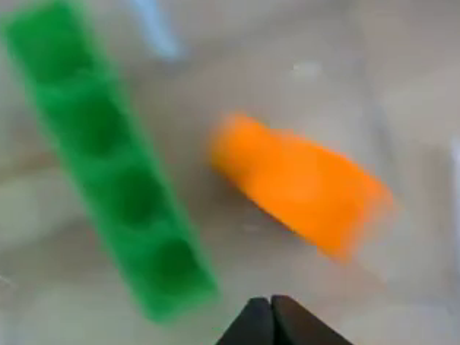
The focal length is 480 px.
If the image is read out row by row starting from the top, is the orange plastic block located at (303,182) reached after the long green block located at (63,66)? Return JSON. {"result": "yes"}
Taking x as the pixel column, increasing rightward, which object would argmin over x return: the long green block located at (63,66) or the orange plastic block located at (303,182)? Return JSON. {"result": "the long green block"}
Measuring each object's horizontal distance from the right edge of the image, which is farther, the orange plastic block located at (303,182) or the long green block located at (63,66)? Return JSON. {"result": "the long green block"}
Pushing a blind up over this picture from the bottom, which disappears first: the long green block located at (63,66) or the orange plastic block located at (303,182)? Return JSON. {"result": "the orange plastic block"}
